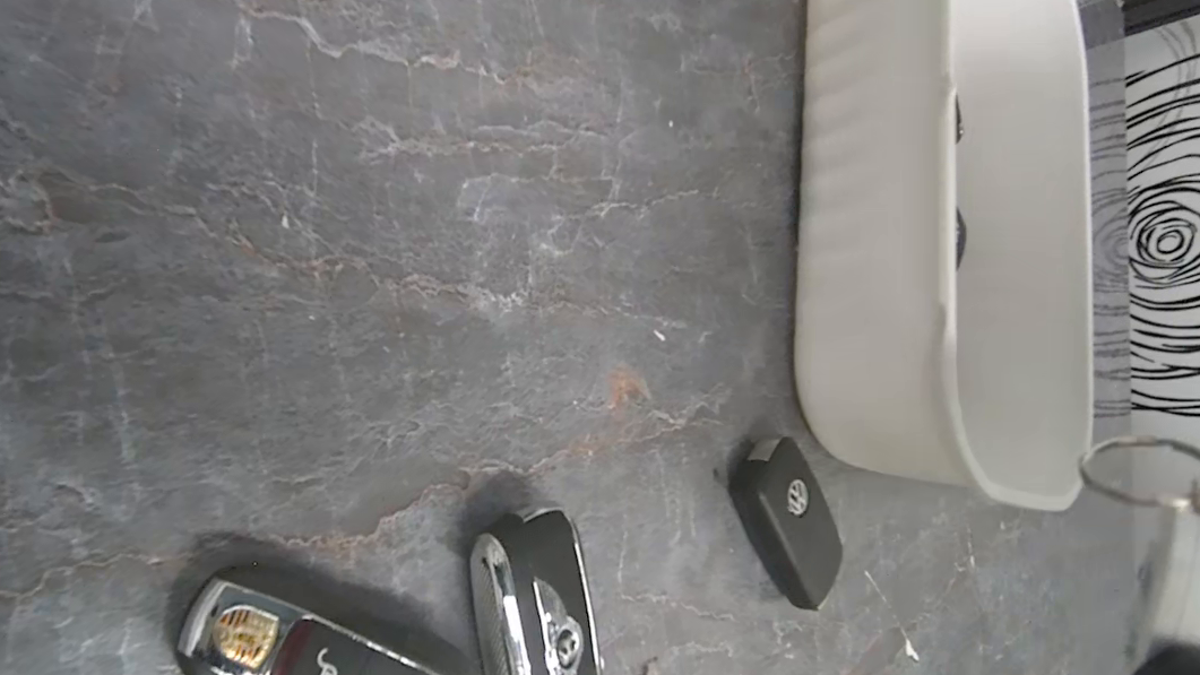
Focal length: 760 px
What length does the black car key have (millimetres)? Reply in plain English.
I make the black car key about 66 millimeters.
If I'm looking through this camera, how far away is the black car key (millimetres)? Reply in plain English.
The camera is 277 millimeters from the black car key.
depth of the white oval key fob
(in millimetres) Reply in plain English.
That's 174 millimeters.
